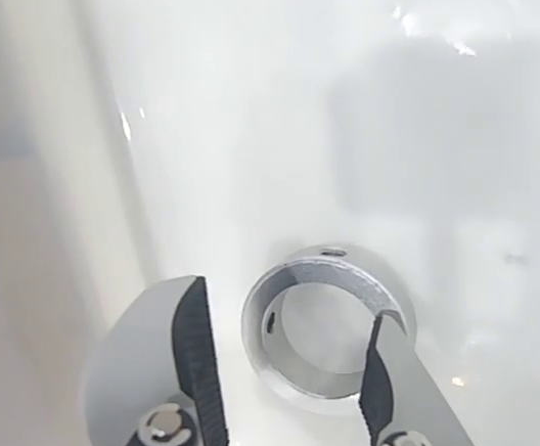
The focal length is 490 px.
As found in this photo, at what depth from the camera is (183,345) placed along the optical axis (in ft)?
0.361

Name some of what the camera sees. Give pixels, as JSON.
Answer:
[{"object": "loose ring", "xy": [316, 268]}]

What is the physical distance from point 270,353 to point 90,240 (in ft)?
0.255

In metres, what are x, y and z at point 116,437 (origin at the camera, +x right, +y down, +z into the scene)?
(-0.031, 0.043, 0.093)

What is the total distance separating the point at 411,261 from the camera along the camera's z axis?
0.137 meters

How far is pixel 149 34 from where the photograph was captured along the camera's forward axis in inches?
6.06

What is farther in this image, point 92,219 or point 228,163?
point 92,219

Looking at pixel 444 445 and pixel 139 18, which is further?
pixel 139 18

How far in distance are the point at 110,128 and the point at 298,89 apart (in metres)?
0.063

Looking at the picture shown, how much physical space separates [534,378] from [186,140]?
0.123 metres

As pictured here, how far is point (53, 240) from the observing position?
176 millimetres

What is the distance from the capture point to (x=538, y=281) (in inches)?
4.90

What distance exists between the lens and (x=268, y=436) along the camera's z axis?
168mm

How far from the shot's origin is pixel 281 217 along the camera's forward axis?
15.0 centimetres

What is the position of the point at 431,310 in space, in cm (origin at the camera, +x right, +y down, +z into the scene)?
(4.6, 2.4, 13.7)

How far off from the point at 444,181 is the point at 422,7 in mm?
41

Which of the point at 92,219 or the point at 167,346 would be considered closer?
the point at 167,346

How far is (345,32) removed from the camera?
0.133m
